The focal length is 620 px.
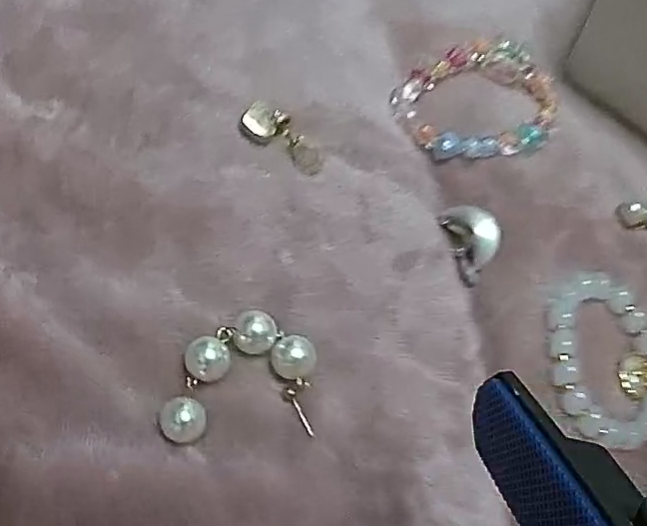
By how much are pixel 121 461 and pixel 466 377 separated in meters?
0.11

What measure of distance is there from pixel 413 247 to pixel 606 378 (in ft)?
0.29

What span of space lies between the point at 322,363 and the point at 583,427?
0.10 m

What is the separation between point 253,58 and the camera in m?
0.22

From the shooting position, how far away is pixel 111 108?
0.19m

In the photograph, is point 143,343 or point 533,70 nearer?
point 143,343

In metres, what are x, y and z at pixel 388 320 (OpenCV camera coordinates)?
(0.020, 0.018, 0.186)

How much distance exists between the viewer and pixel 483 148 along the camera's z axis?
243 millimetres

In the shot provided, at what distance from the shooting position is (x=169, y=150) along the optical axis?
18.6 cm

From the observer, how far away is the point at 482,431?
0.12m

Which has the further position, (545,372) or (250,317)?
(545,372)

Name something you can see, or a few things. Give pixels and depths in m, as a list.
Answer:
- curved pearl earring [256, 332]: 0.162 m

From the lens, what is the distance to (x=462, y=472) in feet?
0.57

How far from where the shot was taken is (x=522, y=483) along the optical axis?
0.320ft

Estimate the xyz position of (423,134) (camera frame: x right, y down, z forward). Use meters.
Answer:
(0.041, -0.050, 0.239)

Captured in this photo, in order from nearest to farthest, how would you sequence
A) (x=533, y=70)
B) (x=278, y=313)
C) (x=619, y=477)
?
(x=619, y=477)
(x=278, y=313)
(x=533, y=70)

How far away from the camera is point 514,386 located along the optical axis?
0.358 feet

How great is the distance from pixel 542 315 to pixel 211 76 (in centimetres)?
14.7
